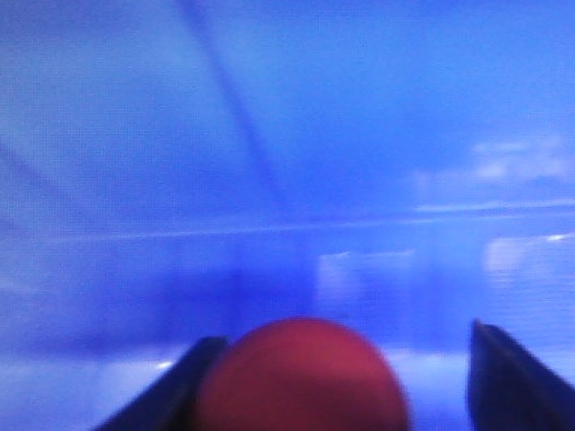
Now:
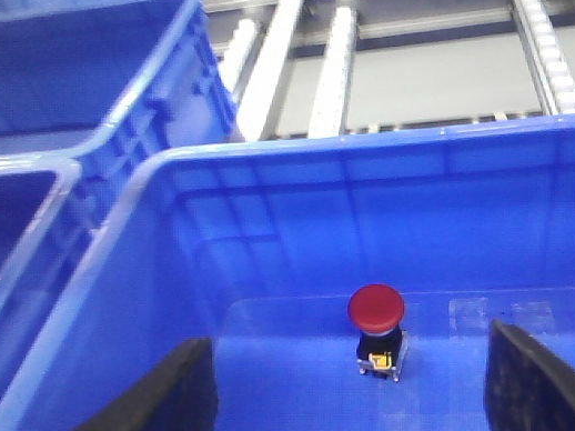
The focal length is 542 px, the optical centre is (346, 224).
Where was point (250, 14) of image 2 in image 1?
out of view
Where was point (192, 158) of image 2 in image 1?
out of view
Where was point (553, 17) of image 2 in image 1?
out of view
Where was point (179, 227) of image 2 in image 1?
out of view
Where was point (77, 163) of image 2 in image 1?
out of view
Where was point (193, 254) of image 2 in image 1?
out of view
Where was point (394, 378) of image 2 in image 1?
out of view
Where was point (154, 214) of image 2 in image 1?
out of view
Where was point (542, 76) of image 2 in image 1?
out of view
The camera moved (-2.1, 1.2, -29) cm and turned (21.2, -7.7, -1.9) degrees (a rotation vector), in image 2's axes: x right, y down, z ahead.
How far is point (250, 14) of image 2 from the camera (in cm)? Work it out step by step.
Same point in image 1: out of view, so can't triangulate
Depth by eye: about 92.9 cm
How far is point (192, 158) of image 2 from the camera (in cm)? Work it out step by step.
Same point in image 1: out of view, so can't triangulate
Depth by eye: about 37.4 cm
